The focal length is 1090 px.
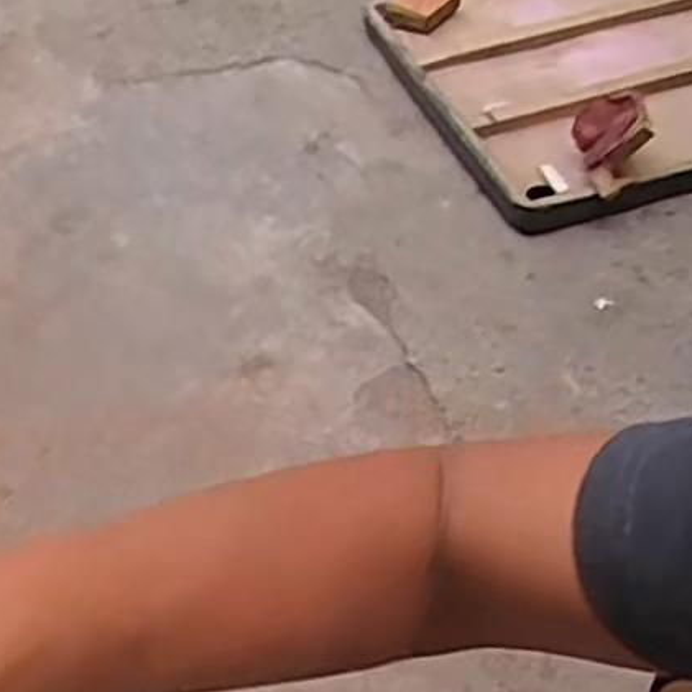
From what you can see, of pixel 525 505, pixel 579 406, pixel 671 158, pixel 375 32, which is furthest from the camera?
pixel 375 32

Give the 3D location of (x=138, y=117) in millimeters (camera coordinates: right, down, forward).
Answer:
(-295, -326, 1565)

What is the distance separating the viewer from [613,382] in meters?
1.091

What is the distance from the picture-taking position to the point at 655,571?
11.72 inches

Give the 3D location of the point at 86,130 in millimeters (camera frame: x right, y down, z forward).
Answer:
(-371, -308, 1572)

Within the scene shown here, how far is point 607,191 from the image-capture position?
1281mm

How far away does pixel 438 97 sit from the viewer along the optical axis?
152.4 centimetres

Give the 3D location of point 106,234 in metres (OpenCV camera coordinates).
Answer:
(-0.300, -0.140, 1.372)

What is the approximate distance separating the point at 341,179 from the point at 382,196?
6.5 centimetres

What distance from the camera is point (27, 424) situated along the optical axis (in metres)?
1.080

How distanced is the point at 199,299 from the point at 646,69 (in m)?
0.707

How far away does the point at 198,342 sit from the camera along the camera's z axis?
3.867ft

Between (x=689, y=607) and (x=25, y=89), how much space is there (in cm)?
156.6

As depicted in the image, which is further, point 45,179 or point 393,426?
point 45,179

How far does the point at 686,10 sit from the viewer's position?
66.61 inches

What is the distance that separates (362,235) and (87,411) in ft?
1.307

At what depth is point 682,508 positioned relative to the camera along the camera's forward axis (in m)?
0.297

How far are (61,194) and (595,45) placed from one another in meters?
0.797

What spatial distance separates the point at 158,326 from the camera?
1.183 metres

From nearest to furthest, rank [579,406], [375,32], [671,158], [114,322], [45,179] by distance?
[579,406], [114,322], [671,158], [45,179], [375,32]

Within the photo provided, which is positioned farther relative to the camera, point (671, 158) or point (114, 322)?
point (671, 158)

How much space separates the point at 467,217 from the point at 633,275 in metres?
0.221

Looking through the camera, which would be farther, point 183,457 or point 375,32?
point 375,32
